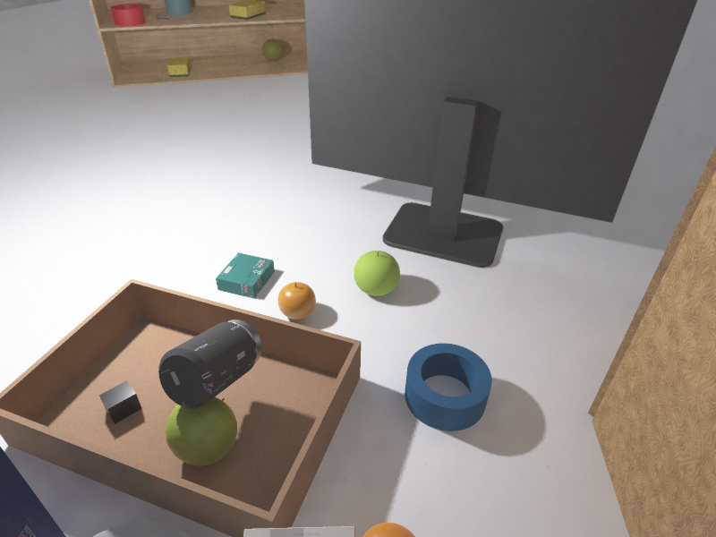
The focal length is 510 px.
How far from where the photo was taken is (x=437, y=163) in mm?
915

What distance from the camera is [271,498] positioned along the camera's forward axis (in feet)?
1.928

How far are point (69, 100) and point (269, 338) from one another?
1.320m

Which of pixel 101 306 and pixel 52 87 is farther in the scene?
pixel 52 87

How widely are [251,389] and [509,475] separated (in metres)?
0.358

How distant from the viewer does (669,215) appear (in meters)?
1.107

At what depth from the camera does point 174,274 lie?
91.7 centimetres

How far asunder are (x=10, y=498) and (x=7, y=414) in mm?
157

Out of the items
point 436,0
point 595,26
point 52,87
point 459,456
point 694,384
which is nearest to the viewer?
point 694,384

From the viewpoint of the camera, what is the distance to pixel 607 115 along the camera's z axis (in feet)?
2.595

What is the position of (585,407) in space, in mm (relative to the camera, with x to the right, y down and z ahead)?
(315, 192, 700)

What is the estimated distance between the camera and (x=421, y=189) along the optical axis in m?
1.181

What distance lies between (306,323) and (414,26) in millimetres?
513

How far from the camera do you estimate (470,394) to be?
0.655m

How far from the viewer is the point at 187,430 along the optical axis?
572 mm

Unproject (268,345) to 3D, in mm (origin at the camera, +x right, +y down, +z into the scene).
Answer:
(-134, 115, 755)

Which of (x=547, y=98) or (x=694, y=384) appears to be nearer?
(x=694, y=384)
